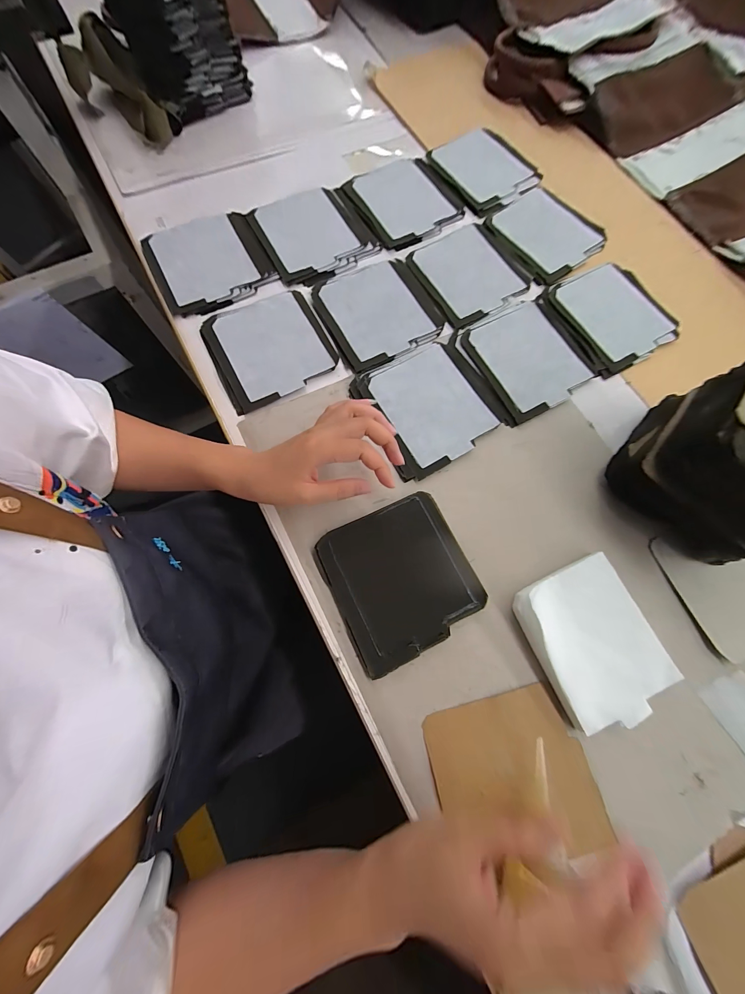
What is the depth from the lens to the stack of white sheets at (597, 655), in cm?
30.8
